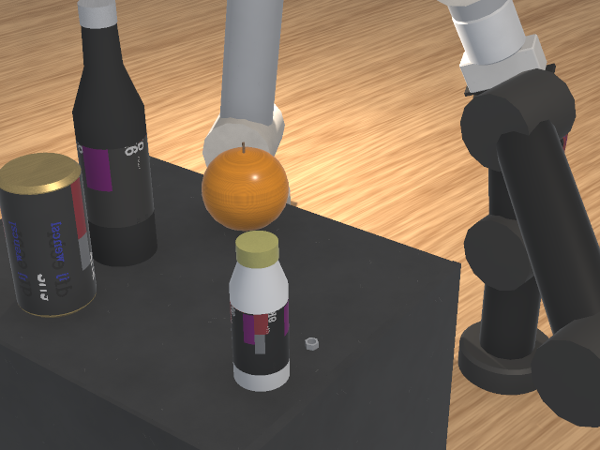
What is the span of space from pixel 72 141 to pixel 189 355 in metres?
0.969

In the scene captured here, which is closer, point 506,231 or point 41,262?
point 41,262

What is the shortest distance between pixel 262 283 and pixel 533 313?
47.8 cm

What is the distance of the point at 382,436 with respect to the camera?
876mm

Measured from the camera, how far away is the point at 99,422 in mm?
771

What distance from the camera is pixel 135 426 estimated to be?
743mm

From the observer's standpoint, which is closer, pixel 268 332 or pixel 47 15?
pixel 268 332

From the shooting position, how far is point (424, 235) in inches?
55.89

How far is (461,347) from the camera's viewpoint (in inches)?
45.21

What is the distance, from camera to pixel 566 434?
107.1 cm

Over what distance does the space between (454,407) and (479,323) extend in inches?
4.60

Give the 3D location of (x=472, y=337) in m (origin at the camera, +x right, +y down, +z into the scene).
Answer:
(0.195, 0.126, 1.160)

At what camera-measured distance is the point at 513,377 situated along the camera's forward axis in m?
1.108

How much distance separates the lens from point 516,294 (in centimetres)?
108.1

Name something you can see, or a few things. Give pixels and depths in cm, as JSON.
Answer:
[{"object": "can", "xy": [47, 233], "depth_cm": 79.9}]

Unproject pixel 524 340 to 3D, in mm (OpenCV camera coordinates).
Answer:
(243, 125, 1113)

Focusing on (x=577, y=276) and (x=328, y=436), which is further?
(x=577, y=276)

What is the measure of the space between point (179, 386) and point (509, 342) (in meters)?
0.470
